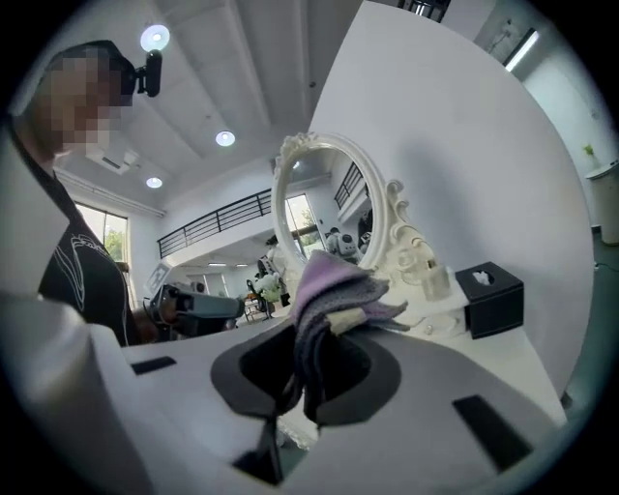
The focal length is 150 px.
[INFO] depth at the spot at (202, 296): 0.17 m
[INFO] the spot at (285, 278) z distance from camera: 0.77 m
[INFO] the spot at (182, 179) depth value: 3.93 m
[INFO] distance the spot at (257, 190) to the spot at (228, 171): 1.39 m
